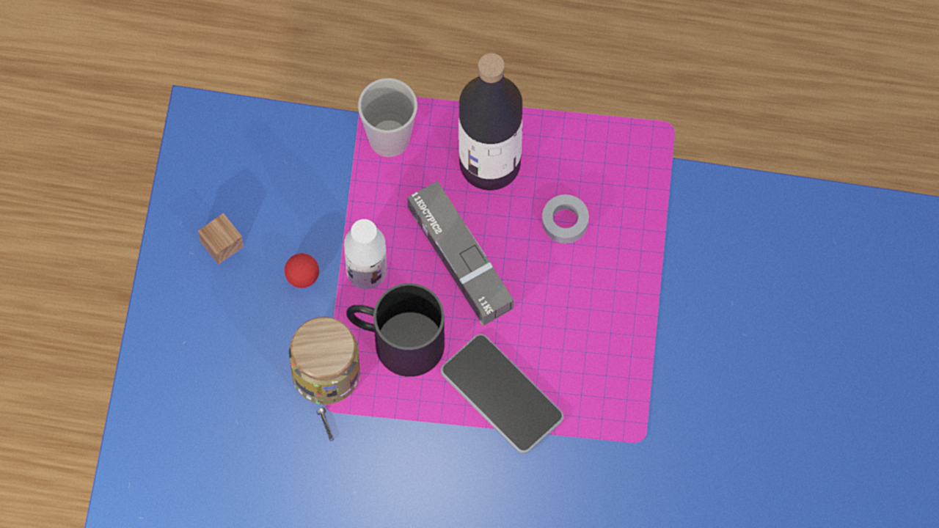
1. Where along the depth axis is the bolt at 325,422, counting from the camera, in feet?
15.4 feet
2. From this vantage point, how far off is the ball at 301,270, in feet?
15.5 feet
3. Need depth of the cup at 388,115 from the camera. Report lengths in feet.
15.8 feet
